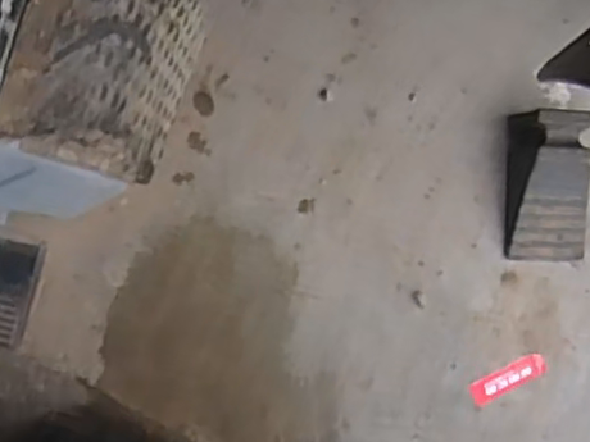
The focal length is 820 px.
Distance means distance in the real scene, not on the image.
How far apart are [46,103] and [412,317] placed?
527 millimetres

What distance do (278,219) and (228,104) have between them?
0.14 m

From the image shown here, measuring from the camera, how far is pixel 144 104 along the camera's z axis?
728 mm

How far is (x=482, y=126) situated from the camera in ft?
3.06

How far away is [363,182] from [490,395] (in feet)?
0.95

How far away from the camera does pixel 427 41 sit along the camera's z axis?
0.94 meters

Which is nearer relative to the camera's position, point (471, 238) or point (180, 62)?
point (180, 62)

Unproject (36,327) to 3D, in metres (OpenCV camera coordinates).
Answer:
(-0.271, 0.115, 0.922)

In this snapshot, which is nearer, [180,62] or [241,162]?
[180,62]

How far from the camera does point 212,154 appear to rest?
92.9 centimetres

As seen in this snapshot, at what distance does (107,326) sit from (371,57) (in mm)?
418

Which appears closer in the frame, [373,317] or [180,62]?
[180,62]

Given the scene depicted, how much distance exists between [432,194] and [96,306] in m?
0.39

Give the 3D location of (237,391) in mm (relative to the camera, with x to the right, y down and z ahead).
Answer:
(-62, 192, 932)

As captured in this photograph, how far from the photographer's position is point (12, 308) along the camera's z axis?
80.5cm

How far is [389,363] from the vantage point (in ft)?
3.05

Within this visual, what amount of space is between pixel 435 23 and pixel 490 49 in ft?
0.23

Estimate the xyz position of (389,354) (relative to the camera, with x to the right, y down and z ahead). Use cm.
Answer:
(10.9, 15.3, 93.0)

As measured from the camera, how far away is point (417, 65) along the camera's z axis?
0.94m

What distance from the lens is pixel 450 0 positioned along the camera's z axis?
93.5 cm

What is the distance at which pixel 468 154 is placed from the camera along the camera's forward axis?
931 millimetres
